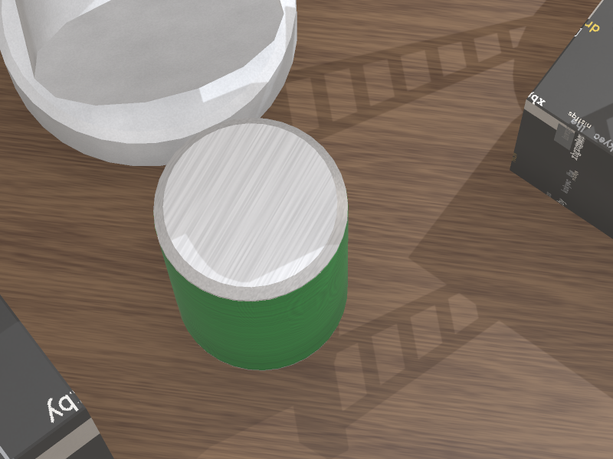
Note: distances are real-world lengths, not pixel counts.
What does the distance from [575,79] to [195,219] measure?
0.167 metres

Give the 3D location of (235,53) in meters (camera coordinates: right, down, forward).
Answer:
(-0.029, -0.072, 0.760)

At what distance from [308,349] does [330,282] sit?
6.5 centimetres

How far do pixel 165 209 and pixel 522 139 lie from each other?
16.9 centimetres

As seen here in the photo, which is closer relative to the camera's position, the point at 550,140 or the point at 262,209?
the point at 262,209

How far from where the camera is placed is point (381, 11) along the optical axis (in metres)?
0.848

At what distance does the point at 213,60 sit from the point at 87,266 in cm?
11.5

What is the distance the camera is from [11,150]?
2.720 ft

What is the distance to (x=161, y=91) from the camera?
2.540ft

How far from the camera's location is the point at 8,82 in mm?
840

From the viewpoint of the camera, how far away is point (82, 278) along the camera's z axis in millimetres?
809

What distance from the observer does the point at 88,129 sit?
0.796 meters

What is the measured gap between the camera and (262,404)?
789mm

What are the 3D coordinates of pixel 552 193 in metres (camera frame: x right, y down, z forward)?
(0.108, -0.016, 0.811)

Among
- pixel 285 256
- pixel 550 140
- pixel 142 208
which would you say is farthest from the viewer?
pixel 142 208

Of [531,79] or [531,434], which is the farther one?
[531,79]

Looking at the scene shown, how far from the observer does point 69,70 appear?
73.3 centimetres
